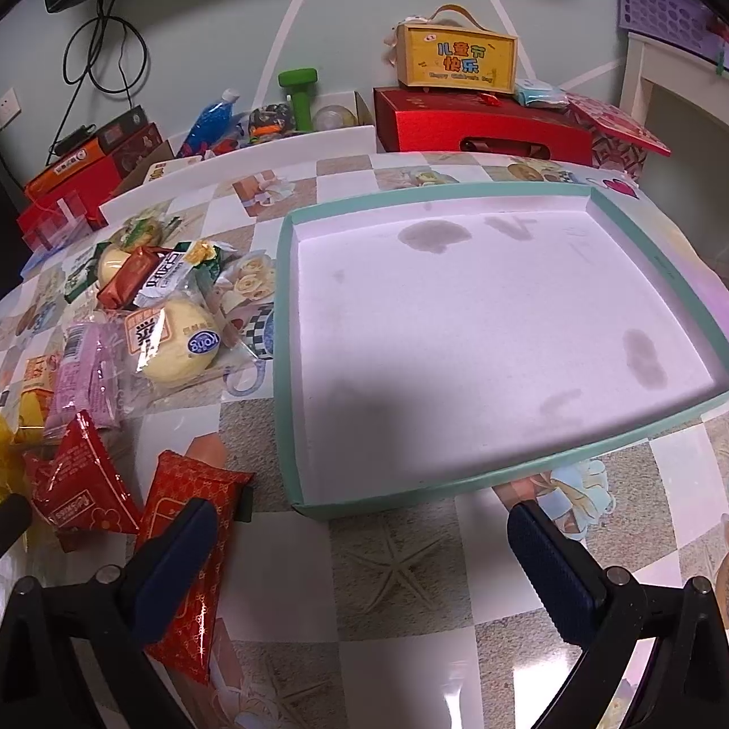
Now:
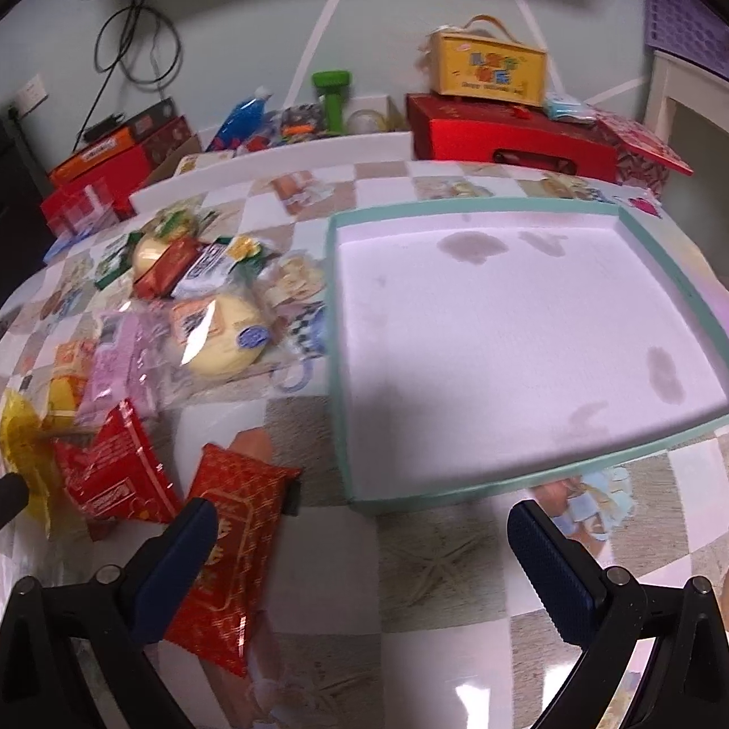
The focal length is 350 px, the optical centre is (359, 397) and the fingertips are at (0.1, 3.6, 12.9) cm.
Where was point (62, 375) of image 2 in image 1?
[31, 389]
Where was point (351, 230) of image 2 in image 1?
[309, 227]
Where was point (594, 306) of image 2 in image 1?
[566, 289]
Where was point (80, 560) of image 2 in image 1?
[57, 569]
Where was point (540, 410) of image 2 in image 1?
[507, 402]
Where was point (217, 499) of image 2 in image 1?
[172, 506]
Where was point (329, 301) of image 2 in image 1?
[281, 301]
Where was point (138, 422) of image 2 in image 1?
[95, 432]
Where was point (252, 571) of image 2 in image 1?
[208, 578]
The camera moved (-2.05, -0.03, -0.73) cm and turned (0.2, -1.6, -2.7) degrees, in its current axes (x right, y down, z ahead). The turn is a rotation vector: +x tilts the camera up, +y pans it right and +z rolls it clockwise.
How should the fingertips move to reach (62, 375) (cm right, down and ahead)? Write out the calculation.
Same point in image 1: (31, 389)
Lens distortion: too large to triangulate
Depth by eye ≈ 18.6 cm
Right of the camera ≈ -21.6 cm
Down from the camera ≈ -1.6 cm
Offset = (right, down, depth) − fingertips = (-21.6, -1.6, 18.6) − (0.1, 3.6, 12.9) = (-21.7, -5.2, 5.7) cm
Between the fingers? no
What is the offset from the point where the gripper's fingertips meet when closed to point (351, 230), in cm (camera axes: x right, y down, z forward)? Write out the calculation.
Same point in image 1: (309, 227)
Lens distortion: too large to triangulate
Depth by eye ≈ 26.6 cm
Right of the camera ≈ -0.6 cm
Down from the camera ≈ -13.8 cm
Offset = (right, down, depth) − fingertips = (-0.6, -13.8, 26.6) − (0.1, 3.6, 12.9) = (-0.7, -17.4, 13.7) cm
Between the fingers? no
